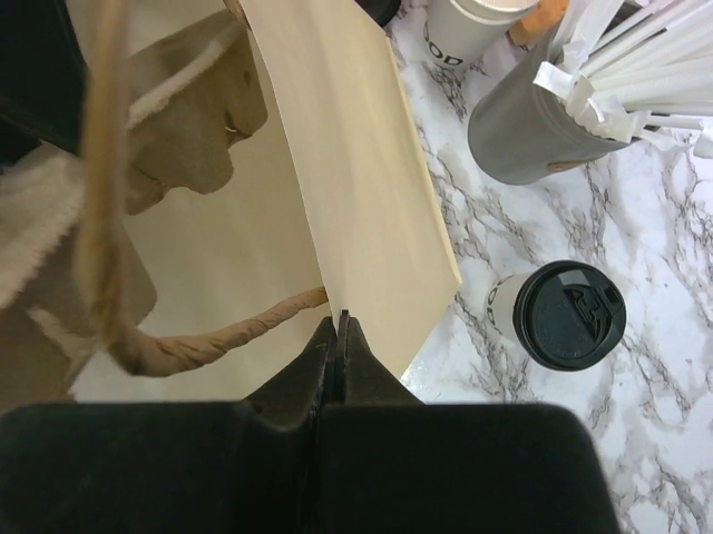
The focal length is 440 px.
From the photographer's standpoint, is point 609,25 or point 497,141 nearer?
point 609,25

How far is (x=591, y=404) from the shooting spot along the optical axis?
18.56 inches

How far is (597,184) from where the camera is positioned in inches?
18.61

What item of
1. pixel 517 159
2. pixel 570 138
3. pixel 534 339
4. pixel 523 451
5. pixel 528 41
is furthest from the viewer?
pixel 528 41

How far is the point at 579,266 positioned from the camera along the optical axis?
1.151ft

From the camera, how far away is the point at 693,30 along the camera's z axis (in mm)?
291

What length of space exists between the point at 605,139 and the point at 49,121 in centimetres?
32.5

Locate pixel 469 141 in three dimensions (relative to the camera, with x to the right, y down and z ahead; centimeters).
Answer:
(11.5, -13.3, 45.6)

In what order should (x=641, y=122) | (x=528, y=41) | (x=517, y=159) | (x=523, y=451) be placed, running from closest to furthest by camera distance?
(x=523, y=451)
(x=641, y=122)
(x=517, y=159)
(x=528, y=41)

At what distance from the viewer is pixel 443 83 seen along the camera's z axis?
0.46m

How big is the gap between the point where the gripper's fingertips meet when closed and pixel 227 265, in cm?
12.9

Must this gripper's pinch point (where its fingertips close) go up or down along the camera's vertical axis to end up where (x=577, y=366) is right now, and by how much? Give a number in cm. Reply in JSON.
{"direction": "down", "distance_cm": 5.8}

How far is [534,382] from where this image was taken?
0.47 meters

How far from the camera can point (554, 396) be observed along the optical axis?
0.47m

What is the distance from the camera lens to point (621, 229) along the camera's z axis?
18.72 inches

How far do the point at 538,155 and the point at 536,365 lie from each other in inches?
8.85

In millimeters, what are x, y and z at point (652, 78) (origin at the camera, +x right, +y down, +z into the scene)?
(208, -136, 307)

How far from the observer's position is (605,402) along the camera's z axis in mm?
473

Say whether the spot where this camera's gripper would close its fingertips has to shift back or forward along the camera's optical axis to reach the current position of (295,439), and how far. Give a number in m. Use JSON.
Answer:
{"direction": "back", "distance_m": 0.103}

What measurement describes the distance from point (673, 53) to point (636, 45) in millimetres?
27

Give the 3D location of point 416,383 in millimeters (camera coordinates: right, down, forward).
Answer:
(58, 118, 452)

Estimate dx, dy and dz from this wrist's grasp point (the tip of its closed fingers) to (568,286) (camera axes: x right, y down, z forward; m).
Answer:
(0.172, -0.006, 0.197)

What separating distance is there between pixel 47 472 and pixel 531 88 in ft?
1.19

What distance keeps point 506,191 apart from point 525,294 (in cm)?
15.4

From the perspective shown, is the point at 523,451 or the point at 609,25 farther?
the point at 609,25

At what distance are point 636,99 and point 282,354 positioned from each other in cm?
30.9

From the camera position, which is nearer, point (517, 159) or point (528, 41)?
point (517, 159)
